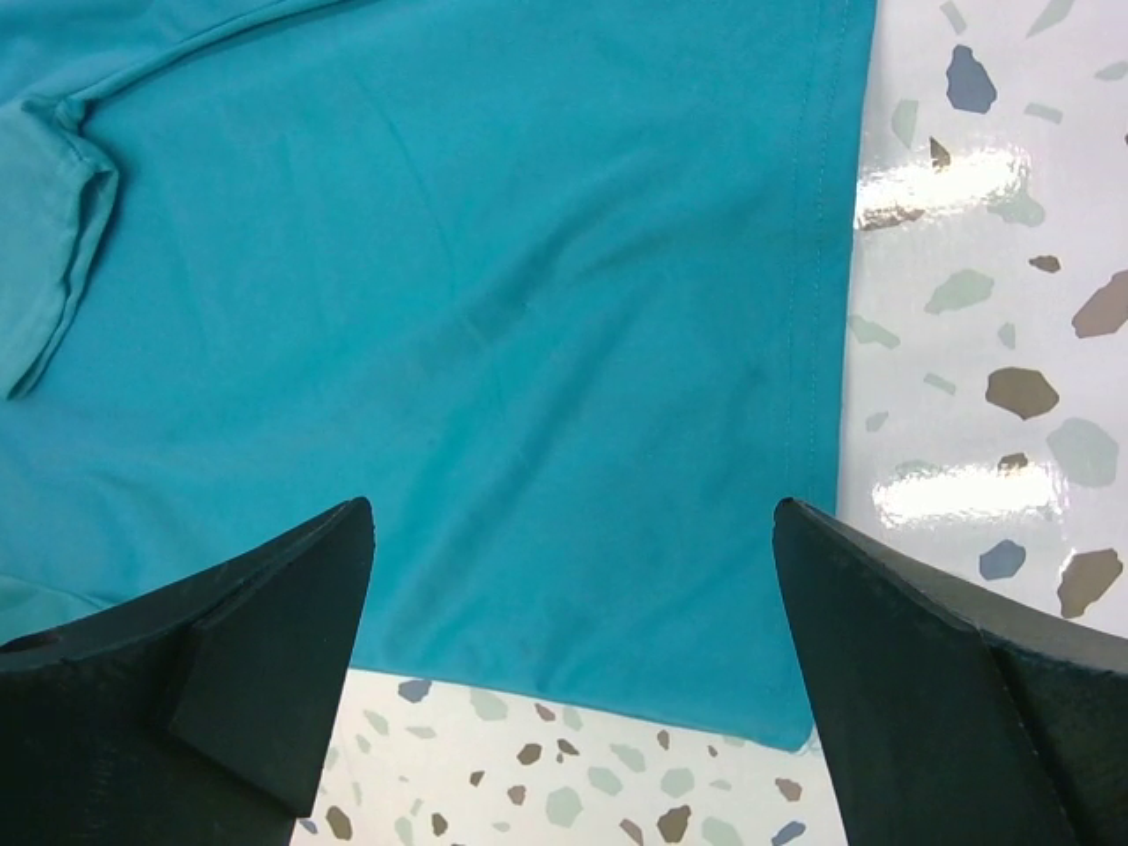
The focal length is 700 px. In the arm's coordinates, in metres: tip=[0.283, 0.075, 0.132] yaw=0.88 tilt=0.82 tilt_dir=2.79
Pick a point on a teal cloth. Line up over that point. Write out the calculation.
Teal cloth: pixel (490, 268)
Spot straight below the gripper: (681, 446)
Gap right in the picture ≈ -0.075 m
Gap up in the picture ≈ 0.068 m
Picture right, in the arm's axes = (cos(yaw), sin(yaw)) = (cos(0.88), sin(0.88)) = (0.637, 0.771)
Picture up, in the arm's axes = (-sin(yaw), cos(yaw)) = (-0.771, 0.637)
Move = gap right × picture right + gap up × picture up = -0.075 × (0.637, 0.771) + 0.068 × (-0.771, 0.637) = (-0.100, -0.015) m
New position = tip + move = (0.283, 0.075) + (-0.100, -0.015) = (0.183, 0.060) m
Distance to move = √((-0.100)² + (-0.015)²) = 0.101 m
Lined up to begin with (within 0.02 m)? 0.101 ≥ 0.02, so no
